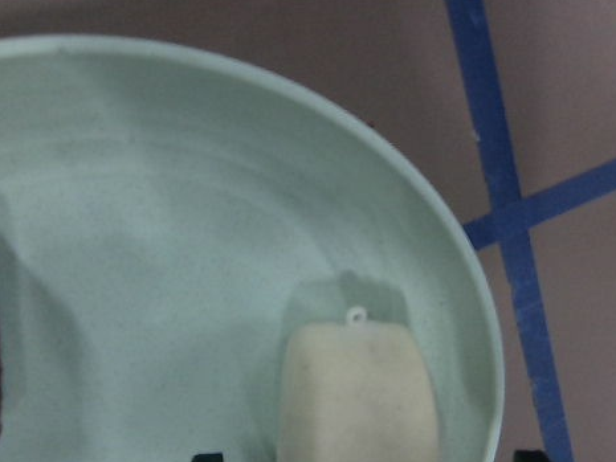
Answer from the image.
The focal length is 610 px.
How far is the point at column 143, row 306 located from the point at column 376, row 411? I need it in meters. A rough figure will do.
approximately 0.06 m
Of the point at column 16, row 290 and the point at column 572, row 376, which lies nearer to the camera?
the point at column 16, row 290
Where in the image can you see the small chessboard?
no small chessboard in this image
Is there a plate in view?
yep
